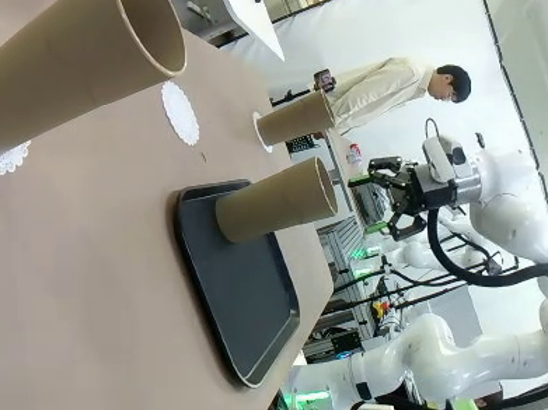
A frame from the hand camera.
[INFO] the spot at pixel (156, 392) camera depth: 42.8 cm
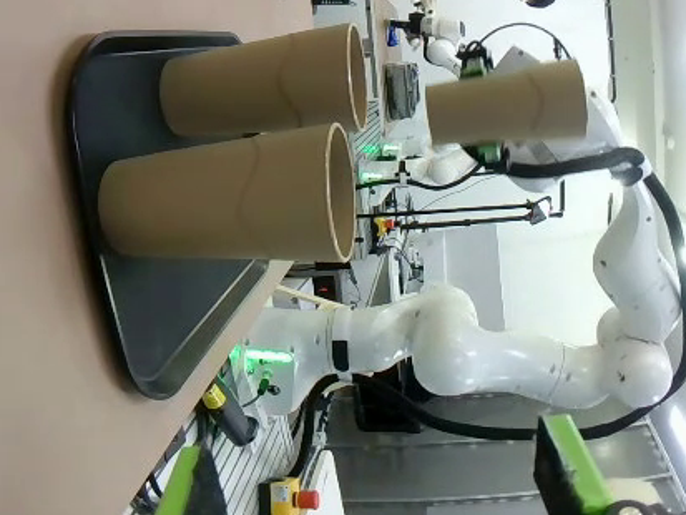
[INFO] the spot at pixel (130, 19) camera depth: 40.8 cm
